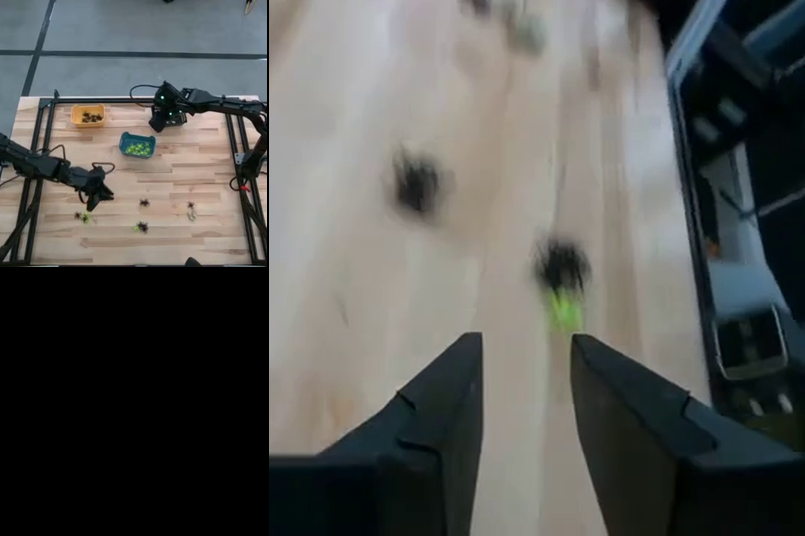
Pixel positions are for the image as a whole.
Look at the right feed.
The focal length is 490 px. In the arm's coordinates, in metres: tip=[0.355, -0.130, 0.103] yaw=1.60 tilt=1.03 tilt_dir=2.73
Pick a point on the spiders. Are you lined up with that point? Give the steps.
Spiders: at (564, 281)
Going straight down, the gripper lands at: (352, 439)
Error right in the picture ≈ 0.112 m
Error up in the picture ≈ 0.100 m
Picture right, in the arm's axes = (cos(yaw), sin(yaw)) = (cos(1.60), sin(1.60)) = (-0.029, 1.000)
Picture up, in the arm's axes = (-sin(yaw), cos(yaw)) = (-1.000, -0.029)
Move = error right × picture right + error up × picture up = 0.112 × (-0.029, 1.000) + 0.100 × (-1.000, -0.029) = (-0.103, 0.109) m
Target = tip + move = (0.355, -0.130) + (-0.103, 0.109) = (0.252, -0.021) m
Distance to move = √((-0.103)² + 0.109²) = 0.150 m
Lined up (within 0.02 m)? 0.150 ≥ 0.02, so no
